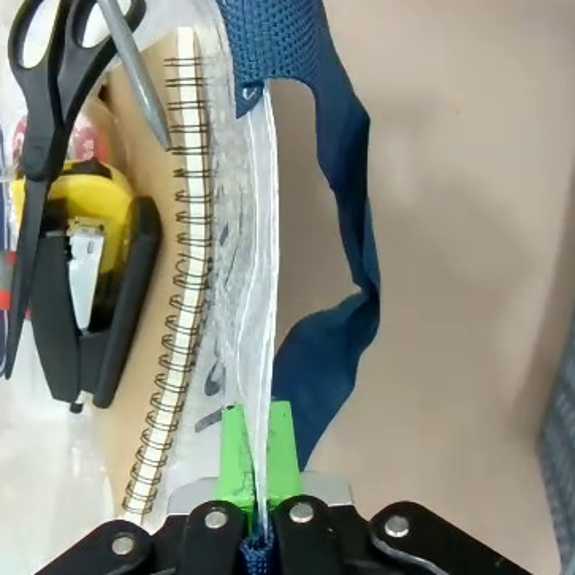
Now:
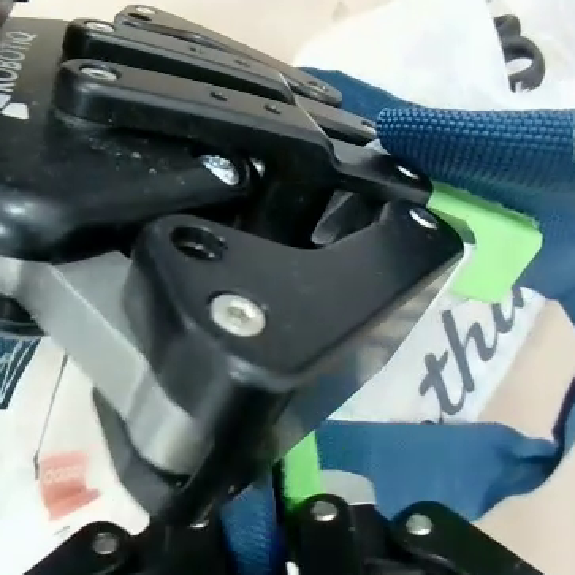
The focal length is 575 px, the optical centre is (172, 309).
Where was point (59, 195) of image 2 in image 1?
moved
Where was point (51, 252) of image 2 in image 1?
moved
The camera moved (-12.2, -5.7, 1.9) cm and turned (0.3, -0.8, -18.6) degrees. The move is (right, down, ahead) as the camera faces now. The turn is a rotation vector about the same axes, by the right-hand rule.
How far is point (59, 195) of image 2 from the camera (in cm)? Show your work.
In image 1: it moved, so can't triangulate
Depth by eye: about 7.2 cm
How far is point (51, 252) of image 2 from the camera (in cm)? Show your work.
In image 1: it moved, so can't triangulate
Depth by eye: about 7.2 cm
